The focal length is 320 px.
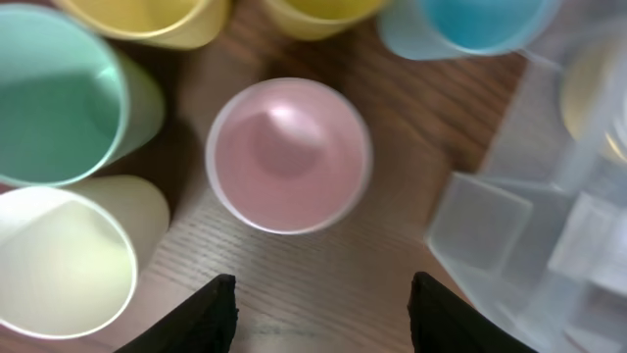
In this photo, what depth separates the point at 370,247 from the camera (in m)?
0.260

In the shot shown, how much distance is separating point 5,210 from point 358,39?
8.94 inches

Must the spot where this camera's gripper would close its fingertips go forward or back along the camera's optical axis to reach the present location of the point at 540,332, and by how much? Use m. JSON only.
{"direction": "forward", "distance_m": 0.031}

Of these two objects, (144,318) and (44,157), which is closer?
(44,157)

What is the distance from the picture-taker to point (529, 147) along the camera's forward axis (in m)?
0.258

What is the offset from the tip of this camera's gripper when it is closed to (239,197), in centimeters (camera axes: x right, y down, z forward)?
(-3.8, -2.4, 6.6)

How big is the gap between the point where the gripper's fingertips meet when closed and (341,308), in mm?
189

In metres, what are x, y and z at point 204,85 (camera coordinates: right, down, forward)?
(-0.079, -0.064, 0.224)

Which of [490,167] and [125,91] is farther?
[490,167]

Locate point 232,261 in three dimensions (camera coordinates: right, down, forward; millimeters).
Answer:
(-65, 66, 248)

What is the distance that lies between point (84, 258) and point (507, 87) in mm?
325

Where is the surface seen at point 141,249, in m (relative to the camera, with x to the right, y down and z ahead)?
(-0.091, 0.038, 0.164)

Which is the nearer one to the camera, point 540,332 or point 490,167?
point 540,332

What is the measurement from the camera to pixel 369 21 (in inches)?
8.98

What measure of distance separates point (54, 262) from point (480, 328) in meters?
0.219

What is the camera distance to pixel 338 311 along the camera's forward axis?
267 mm

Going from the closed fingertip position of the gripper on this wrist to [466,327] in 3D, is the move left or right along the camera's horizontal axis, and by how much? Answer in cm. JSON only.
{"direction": "right", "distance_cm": 3.1}

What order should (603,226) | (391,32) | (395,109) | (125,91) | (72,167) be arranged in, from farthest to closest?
(395,109) → (391,32) → (72,167) → (125,91) → (603,226)

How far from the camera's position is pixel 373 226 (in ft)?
0.843

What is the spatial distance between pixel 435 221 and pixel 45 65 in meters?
0.279

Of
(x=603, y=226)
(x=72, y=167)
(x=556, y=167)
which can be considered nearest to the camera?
(x=603, y=226)

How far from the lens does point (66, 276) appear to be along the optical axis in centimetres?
18.2

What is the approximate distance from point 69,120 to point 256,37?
130mm

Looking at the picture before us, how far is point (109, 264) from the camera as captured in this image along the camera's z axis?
8.11 inches

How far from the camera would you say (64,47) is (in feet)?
0.543

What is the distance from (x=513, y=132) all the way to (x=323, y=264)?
0.186 metres

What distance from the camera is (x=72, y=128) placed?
0.193 meters
